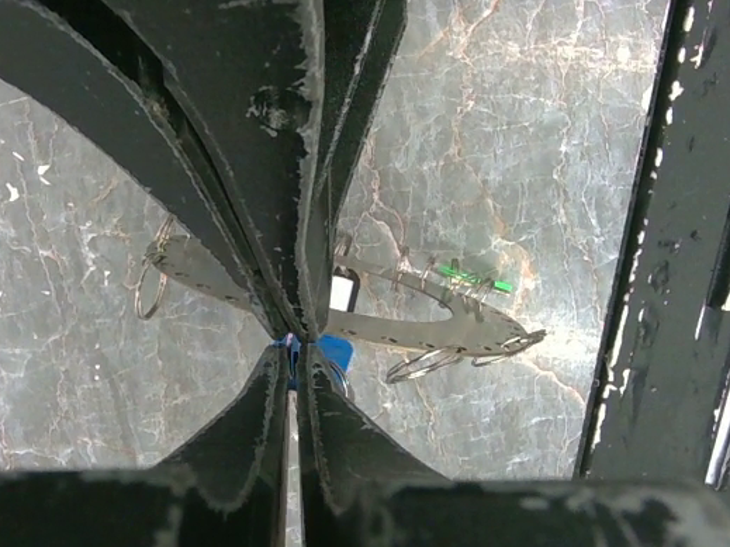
Between the spot at x=10, y=345 and the spot at x=165, y=75, the one that comes first in depth is the spot at x=165, y=75.
Of the spot at x=286, y=175 and the spot at x=633, y=234, the one nearer the lens is the spot at x=286, y=175.
The spot at x=45, y=390 has a depth from the camera of 0.369 m.
